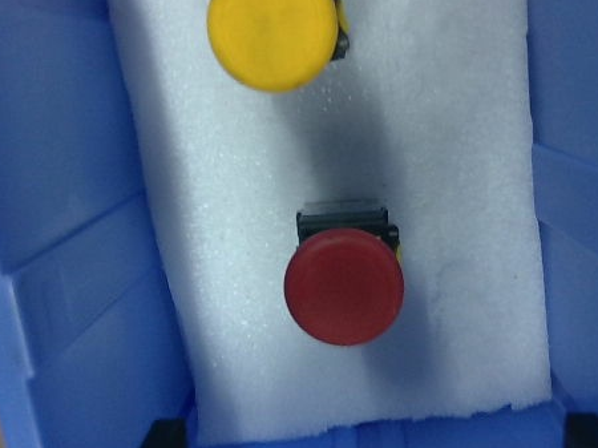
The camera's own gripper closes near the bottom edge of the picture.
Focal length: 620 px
| required lateral move for the blue bin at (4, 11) | Left. |
| shift to point the fingers at the red button | Left by 0.6 cm, up by 3.0 cm. |
| jaw tips to the blue bin forward along the tool axis | 3.3 cm. |
| the blue bin offset above or below gripper aim (wrist camera) | Up by 11.3 cm. |
